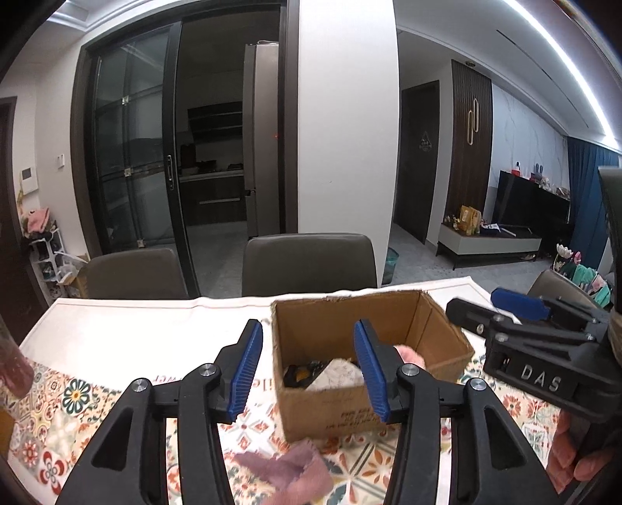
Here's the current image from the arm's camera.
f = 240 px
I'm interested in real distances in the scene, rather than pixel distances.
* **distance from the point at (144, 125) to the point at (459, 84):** 2.884 metres.
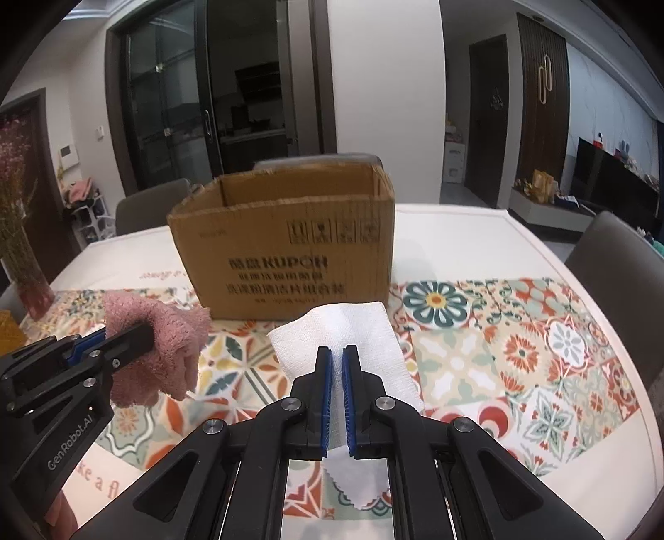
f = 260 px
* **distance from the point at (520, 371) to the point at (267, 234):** 0.304 metres.
